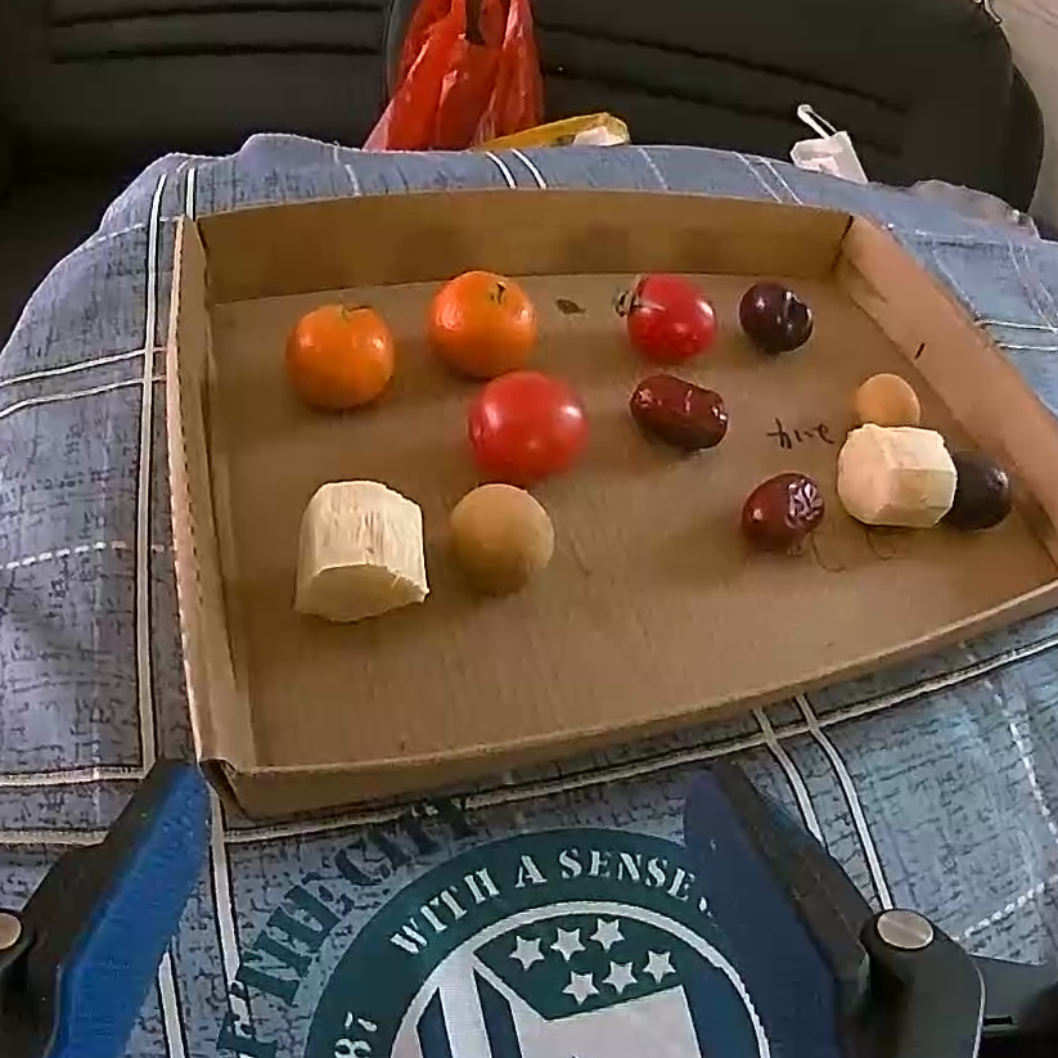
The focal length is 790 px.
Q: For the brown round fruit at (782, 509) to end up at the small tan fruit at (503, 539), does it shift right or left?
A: left
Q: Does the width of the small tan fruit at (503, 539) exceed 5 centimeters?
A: no
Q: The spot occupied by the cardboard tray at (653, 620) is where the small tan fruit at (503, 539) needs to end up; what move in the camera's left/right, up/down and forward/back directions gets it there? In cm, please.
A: 4.2 centimeters right, then 2.1 centimeters down, then 1.1 centimeters forward
